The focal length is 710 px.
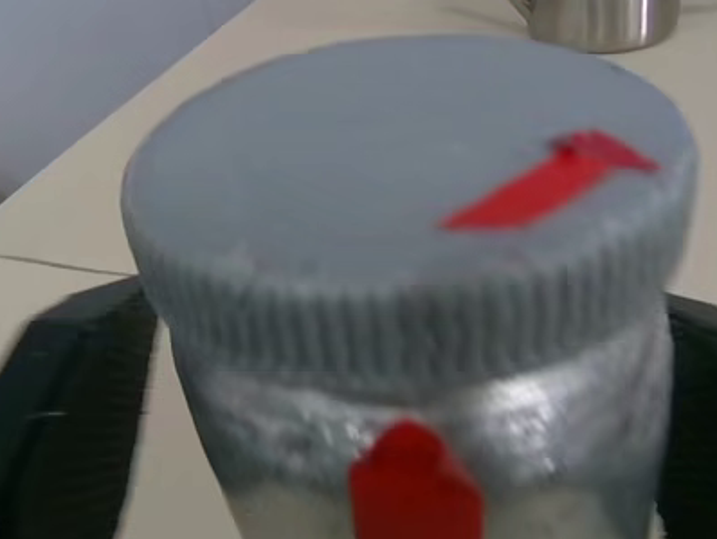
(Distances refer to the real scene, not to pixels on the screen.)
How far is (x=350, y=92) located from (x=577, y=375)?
3.5 centimetres

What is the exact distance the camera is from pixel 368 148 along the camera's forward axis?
6.5 cm

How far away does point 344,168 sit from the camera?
0.207 feet

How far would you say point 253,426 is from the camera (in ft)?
0.20

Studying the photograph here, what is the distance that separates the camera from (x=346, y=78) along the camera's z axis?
0.07 meters

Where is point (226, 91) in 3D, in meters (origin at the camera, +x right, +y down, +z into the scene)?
(-0.015, -0.020, 0.077)

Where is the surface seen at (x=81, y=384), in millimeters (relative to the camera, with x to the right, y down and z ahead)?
(-27, 11, 68)

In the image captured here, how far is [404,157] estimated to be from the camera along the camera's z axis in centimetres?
6.3

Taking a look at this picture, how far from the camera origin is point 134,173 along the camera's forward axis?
0.219ft

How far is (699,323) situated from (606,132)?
0.03 meters

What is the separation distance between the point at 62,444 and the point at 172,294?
0.062 feet

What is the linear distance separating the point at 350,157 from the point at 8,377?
0.04 metres

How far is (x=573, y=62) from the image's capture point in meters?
0.07

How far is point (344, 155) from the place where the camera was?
64mm

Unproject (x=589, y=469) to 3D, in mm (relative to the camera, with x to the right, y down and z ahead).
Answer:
(20, 18, 63)

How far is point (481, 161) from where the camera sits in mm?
62

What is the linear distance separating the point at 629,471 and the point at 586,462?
0.01 metres
